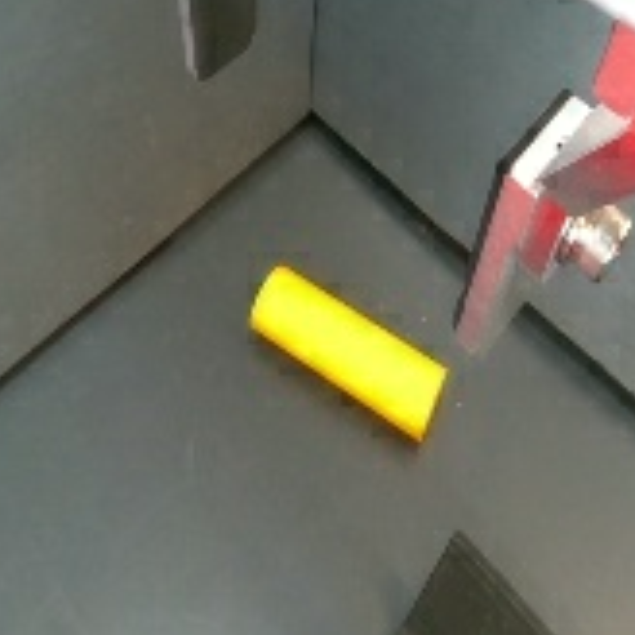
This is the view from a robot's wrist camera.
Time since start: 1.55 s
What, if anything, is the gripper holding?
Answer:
nothing
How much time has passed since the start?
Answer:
1.55 seconds have passed since the start.
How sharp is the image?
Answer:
The image is a little blurry and looks low in resolution.
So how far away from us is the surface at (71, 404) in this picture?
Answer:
12.4 inches.
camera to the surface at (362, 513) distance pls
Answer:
11.6 inches.
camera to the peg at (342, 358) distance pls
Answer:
12.1 inches.
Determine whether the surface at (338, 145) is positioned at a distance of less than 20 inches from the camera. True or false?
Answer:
True.
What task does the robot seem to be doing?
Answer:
picking up a yellow cylinder
